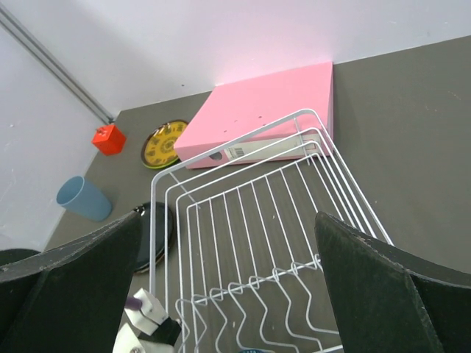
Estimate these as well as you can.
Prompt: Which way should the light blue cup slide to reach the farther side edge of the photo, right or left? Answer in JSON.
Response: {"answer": "right"}

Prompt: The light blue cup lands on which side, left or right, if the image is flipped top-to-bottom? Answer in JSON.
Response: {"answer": "left"}

